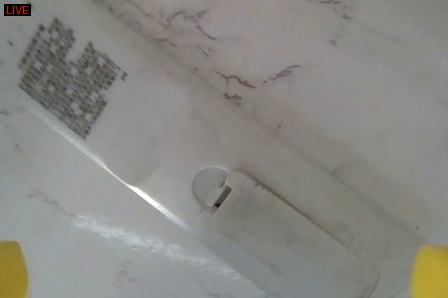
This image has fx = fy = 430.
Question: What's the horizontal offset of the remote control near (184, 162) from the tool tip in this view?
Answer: Left by 12 mm

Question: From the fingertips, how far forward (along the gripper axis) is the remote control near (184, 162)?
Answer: 59 mm

